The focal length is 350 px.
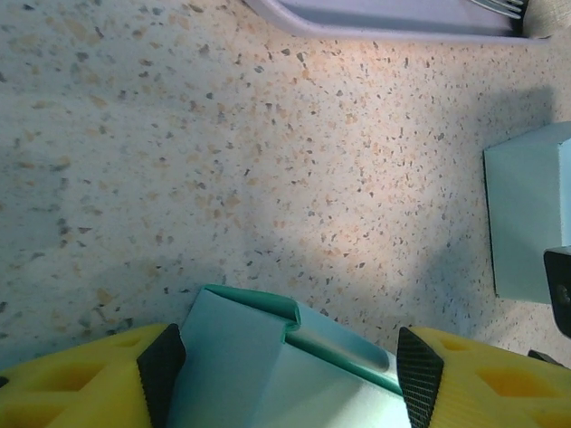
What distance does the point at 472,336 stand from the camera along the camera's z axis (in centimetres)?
23.0

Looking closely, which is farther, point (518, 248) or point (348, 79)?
point (518, 248)

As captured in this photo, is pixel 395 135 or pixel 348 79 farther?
pixel 395 135

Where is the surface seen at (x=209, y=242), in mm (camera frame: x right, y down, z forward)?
(-23, 9, 106)

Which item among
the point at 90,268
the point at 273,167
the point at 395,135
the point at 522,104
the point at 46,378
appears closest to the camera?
the point at 46,378

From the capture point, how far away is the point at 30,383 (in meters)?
0.062

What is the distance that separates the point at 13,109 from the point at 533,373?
0.118 meters

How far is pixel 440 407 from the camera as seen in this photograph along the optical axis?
2.83 inches

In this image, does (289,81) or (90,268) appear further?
(289,81)

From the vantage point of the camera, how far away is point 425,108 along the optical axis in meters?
0.183

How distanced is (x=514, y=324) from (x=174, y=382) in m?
0.293

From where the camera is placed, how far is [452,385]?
0.066 meters

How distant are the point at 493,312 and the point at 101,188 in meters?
0.268

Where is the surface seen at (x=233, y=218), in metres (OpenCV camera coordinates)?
(-0.016, 0.001, 0.111)

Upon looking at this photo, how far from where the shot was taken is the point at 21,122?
0.076 meters

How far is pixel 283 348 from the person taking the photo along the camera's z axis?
2.94 inches

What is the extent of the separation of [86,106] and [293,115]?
6.6 cm

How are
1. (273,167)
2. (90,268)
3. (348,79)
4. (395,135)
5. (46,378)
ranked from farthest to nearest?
1. (395,135)
2. (348,79)
3. (273,167)
4. (90,268)
5. (46,378)

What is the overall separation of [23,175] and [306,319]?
0.070m

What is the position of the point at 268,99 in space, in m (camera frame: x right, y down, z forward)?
(-0.006, -0.038, 0.118)

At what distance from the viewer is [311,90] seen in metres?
0.130

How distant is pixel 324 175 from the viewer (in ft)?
0.447

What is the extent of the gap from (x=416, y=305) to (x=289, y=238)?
0.097 meters
